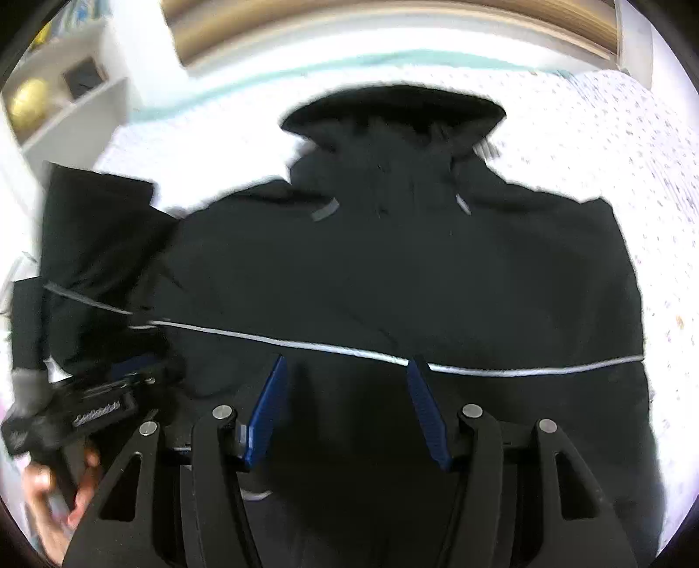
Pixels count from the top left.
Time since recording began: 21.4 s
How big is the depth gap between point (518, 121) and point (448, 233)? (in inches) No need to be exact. 5
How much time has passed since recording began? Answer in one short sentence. 21.4 s have passed since recording began.
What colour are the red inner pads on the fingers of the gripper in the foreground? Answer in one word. Blue
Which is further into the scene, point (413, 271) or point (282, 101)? point (282, 101)
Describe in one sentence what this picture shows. A black garment with a thin pale line across it lies spread out on a white speckled surface, with a gripper in front and a hand with another device at the left.
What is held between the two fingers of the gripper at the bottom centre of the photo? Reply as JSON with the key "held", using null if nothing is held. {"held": null}
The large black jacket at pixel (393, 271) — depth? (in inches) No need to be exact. 7
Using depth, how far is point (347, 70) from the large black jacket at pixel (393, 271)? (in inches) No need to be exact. 25
